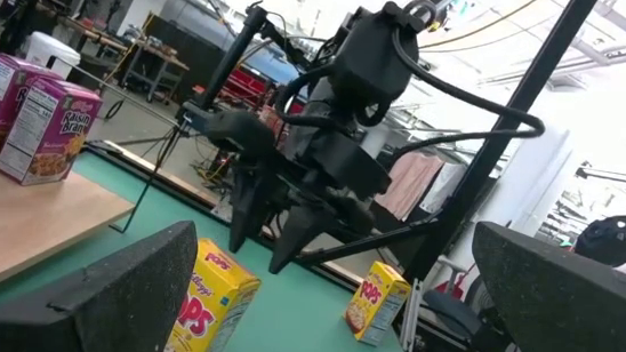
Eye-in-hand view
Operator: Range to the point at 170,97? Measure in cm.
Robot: 410.1cm.
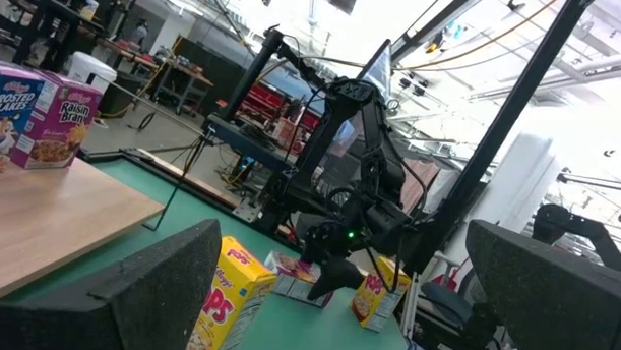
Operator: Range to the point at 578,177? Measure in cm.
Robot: 365.6cm.
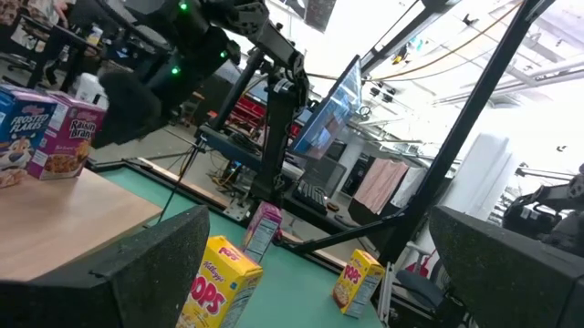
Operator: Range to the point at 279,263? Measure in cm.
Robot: 66.5cm.
